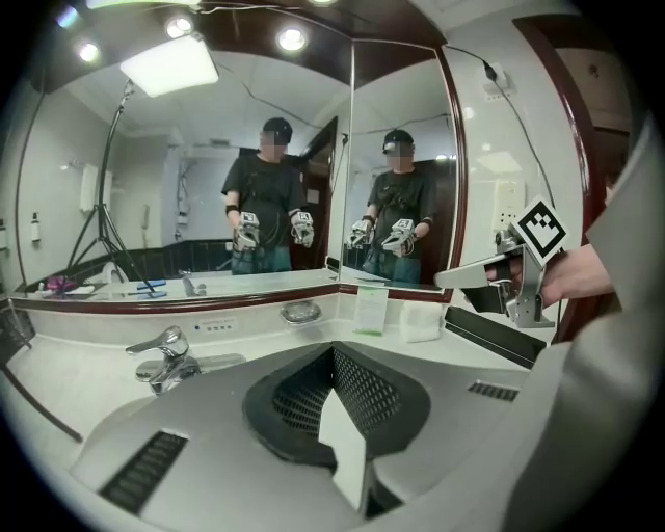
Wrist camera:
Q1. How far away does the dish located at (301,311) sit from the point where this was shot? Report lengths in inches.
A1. It's about 16.4 inches away.

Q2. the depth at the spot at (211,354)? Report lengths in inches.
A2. It's roughly 11.9 inches from the lens.

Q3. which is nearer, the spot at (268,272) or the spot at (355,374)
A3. The spot at (355,374) is nearer the lens.

